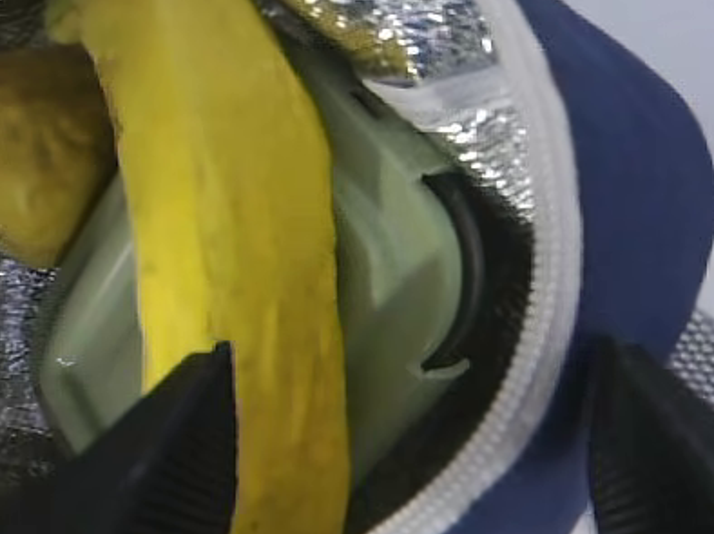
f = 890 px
what's the side-to-side gap from the fingers to the lunch box located at (x=386, y=265)
Report lengths in millimetres. Roughly is fine.
=> left 3 millimeters
Do we move right or left to line up with the banana located at (x=223, y=272)?
=> left
tcp to the lunch box located at (x=386, y=265) along the approach axis, how far
Report lengths in millimetres. Roughly is fine.
=> approximately 69 millimeters
How far must the end effector move forward until its tips are level with the banana located at (x=223, y=272)? Report lengths in millimetres. Roughly is fine.
=> approximately 51 millimeters
